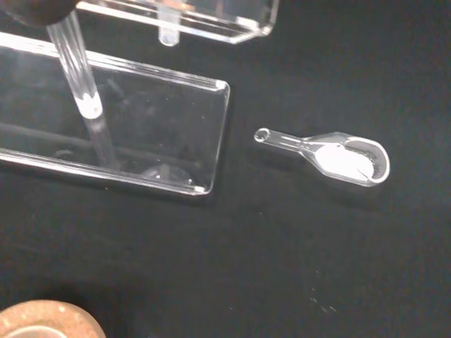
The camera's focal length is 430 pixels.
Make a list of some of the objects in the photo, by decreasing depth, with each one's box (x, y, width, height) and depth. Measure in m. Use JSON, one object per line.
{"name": "clear glass scoop", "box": [254, 128, 136, 59], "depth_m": 0.340}
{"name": "white powder", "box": [315, 145, 59, 36], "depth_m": 0.339}
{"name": "clear plastic tray", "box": [0, 33, 230, 162], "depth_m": 0.332}
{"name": "white powder", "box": [74, 92, 29, 27], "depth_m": 0.308}
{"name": "brown round container", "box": [0, 300, 106, 38], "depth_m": 0.256}

